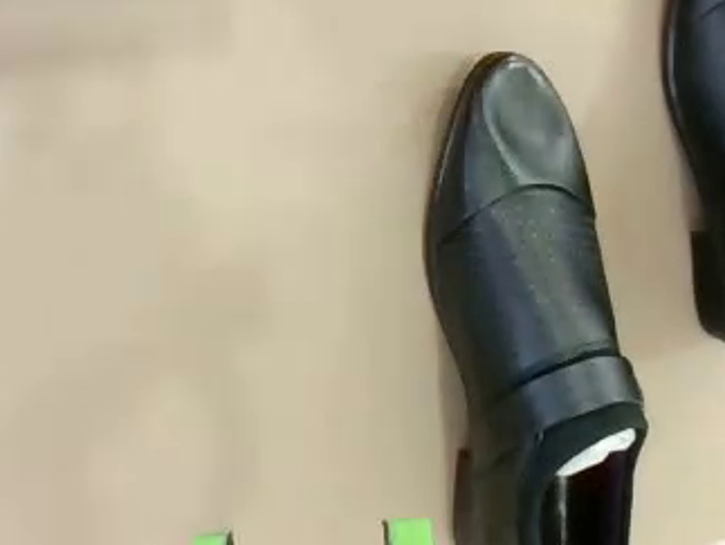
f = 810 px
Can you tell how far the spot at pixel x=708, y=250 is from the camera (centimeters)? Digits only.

44.0

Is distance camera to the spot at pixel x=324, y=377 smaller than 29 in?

Yes.

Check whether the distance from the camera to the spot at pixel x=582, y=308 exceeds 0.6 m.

No.

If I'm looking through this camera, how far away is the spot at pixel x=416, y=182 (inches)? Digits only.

15.1

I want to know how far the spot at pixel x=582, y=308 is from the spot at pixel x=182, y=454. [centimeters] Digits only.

19.3

